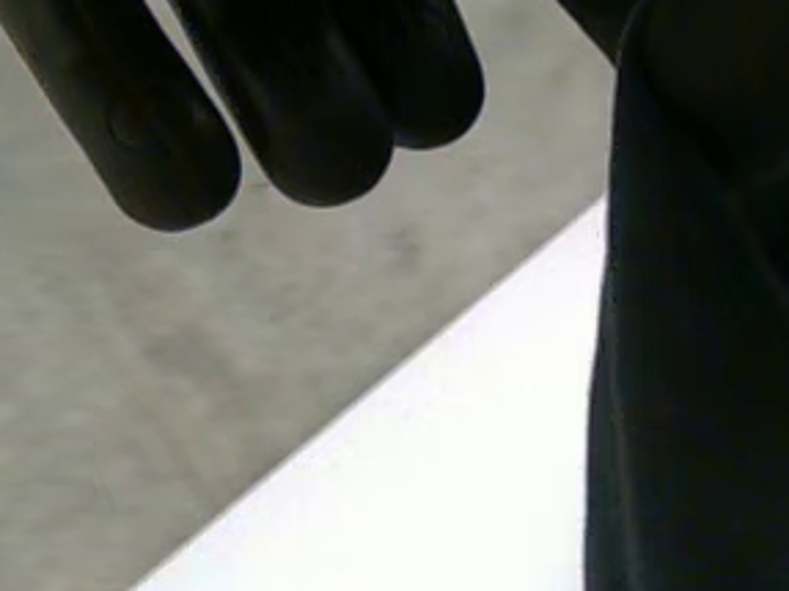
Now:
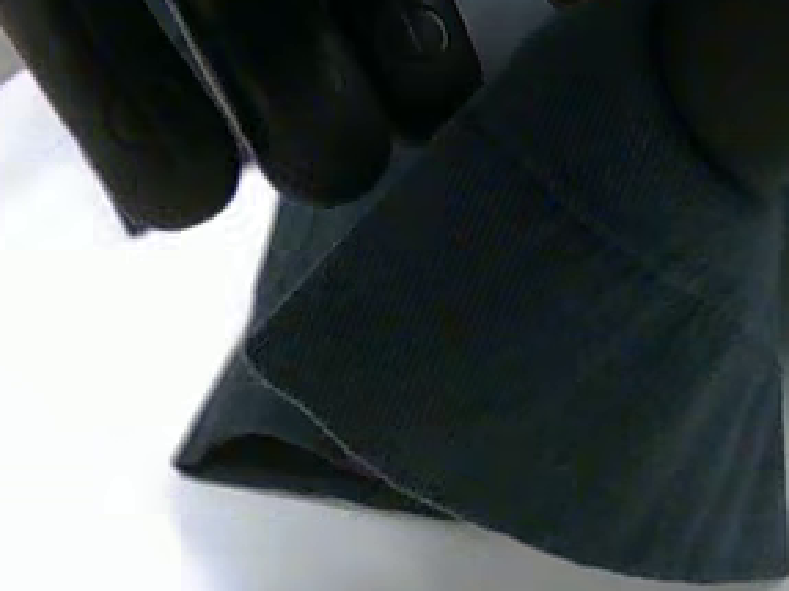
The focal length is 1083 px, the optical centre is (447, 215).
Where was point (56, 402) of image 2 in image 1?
out of view
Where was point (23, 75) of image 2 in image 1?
[157, 578]
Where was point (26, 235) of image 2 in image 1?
out of view
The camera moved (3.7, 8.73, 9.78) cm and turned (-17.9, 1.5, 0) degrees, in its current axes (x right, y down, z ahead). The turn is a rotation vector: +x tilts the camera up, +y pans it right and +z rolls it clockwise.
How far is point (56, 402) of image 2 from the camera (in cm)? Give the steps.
In image 1: out of view, so can't triangulate
Depth by eye ≈ 33.3 cm
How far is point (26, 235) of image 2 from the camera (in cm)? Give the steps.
In image 1: out of view, so can't triangulate
Depth by eye ≈ 42.6 cm
